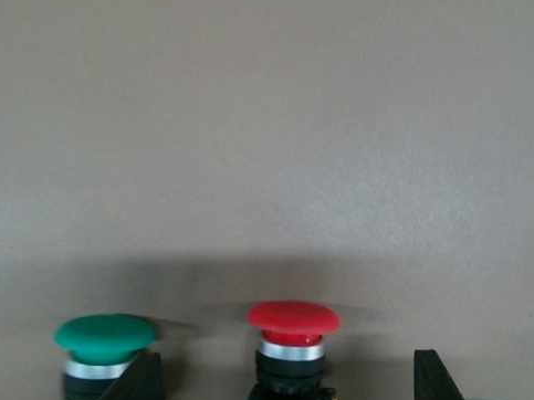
What's the vertical misalignment between the gripper heading and the red cap, seen in the wrist cam?
Answer:
Jog 0.9 cm up.
Determine the lateral and vertical displacement of the end effector required to align it with the green-capped button in the gripper's frame.
Answer:
Go 7.9 cm left and 0.2 cm up.
What's the remaining forward stroke to the red cap?
Answer:
1.4 cm forward.
Along the approach axis only, how far from the fingertips to the green-capped button?
Answer:
1.2 cm more.
